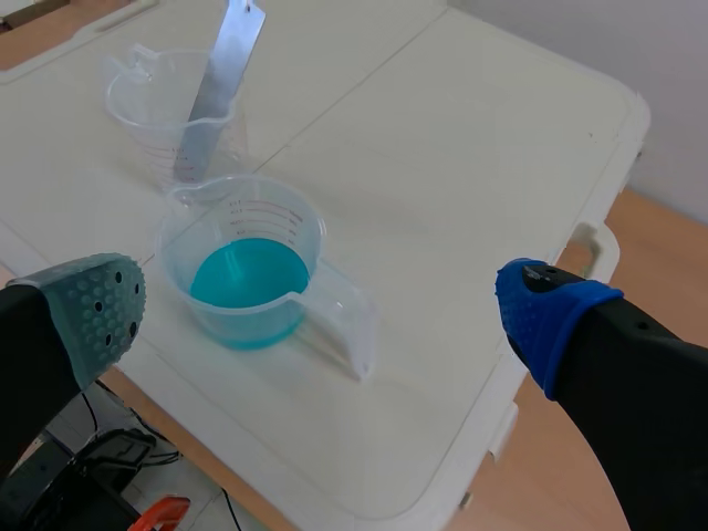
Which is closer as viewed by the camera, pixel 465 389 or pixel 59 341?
pixel 59 341

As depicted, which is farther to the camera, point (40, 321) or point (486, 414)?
point (486, 414)

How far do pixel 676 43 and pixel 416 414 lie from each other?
1.949 feet

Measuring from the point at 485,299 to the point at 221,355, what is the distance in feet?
0.662

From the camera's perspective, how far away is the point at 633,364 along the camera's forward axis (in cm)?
7.2

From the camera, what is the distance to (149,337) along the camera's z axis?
0.983 feet

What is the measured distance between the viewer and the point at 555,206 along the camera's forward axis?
0.395 metres

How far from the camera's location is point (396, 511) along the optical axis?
10.21 inches

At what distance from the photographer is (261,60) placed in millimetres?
466

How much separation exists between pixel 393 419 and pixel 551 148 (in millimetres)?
314

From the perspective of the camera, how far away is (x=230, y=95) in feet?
1.009

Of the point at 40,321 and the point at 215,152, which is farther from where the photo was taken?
the point at 215,152

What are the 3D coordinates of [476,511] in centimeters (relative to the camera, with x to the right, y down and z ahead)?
(12.5, 26.6, 45.9)

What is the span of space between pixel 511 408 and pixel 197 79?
0.349 m

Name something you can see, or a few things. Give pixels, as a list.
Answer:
- blue beaker (243, 267)

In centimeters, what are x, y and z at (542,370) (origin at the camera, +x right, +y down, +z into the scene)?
(4.1, 2.4, 9.6)

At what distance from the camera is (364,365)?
0.300 metres

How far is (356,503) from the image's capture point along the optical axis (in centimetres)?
26.0
